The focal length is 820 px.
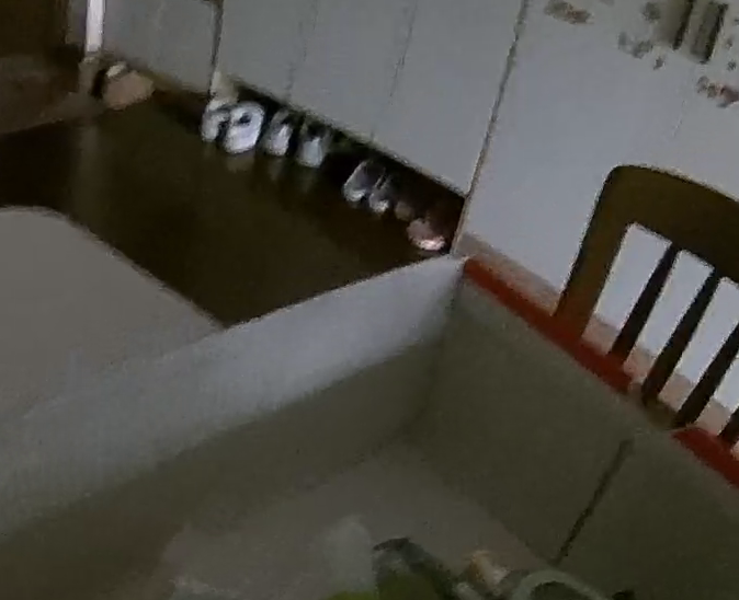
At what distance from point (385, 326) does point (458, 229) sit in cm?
185.7

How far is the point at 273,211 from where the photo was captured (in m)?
2.244

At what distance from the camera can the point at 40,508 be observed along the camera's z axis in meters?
0.232

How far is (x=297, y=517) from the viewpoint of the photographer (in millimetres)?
343

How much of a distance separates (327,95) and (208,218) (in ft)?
1.682

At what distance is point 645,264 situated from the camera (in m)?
1.811

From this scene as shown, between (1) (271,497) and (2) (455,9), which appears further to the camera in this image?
(2) (455,9)

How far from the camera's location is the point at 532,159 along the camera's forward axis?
1.946 m

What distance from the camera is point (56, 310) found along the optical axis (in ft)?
1.425

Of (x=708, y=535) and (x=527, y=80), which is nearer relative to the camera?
(x=708, y=535)

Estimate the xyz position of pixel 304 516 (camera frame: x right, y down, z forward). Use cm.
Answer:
(-2.8, 9.3, 34.6)

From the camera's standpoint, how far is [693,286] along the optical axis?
5.638 feet

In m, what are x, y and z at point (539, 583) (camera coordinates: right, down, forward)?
(0.058, 0.091, 0.256)

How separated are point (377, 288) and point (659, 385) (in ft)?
2.163

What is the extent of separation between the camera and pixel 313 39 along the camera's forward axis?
2272mm

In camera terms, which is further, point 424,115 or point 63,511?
point 424,115

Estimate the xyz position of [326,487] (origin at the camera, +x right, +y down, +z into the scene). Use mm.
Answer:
(-19, 85, 363)

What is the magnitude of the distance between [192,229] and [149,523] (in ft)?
6.056

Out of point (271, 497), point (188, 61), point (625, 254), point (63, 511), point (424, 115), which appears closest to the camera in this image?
point (63, 511)

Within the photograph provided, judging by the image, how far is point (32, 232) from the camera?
0.497 metres

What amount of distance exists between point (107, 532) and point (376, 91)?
6.670 feet

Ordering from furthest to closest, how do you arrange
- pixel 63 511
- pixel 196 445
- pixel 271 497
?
pixel 271 497, pixel 196 445, pixel 63 511

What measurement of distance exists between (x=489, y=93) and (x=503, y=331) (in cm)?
172.5
